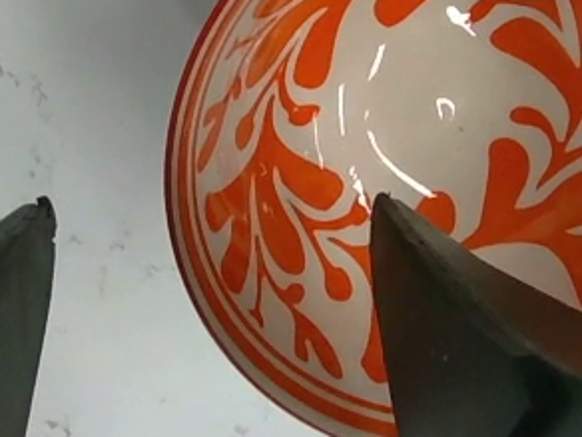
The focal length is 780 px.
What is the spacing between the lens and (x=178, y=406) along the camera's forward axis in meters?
0.25

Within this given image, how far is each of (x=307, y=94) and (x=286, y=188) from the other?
0.069ft

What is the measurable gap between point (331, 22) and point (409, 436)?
0.09m

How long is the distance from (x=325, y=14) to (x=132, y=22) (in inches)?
2.70

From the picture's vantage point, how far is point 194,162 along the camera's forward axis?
0.458ft

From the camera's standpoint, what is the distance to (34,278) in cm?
13.3

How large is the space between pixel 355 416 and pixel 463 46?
8.3 centimetres

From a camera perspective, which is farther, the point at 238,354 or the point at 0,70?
the point at 0,70

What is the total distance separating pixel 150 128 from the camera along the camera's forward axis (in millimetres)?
217

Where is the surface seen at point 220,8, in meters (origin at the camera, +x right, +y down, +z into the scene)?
(-0.011, -0.033, 0.121)

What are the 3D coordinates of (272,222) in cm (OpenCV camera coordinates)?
(-0.4, 0.1, 16.9)

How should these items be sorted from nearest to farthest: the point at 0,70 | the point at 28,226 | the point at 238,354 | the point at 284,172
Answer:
the point at 28,226, the point at 238,354, the point at 284,172, the point at 0,70

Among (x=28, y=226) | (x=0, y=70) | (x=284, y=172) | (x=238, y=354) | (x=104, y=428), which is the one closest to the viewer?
(x=28, y=226)

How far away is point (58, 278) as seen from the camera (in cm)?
23.4

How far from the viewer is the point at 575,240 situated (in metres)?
0.18

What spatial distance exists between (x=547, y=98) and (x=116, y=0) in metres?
0.11

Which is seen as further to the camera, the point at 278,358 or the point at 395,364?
the point at 278,358

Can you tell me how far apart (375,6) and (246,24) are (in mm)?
42

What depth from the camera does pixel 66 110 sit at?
217 millimetres

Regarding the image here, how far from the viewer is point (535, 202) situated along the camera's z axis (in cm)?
18.4

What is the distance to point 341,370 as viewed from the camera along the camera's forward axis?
163mm

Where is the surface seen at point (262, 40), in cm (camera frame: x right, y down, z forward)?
(-0.6, -3.4, 14.9)
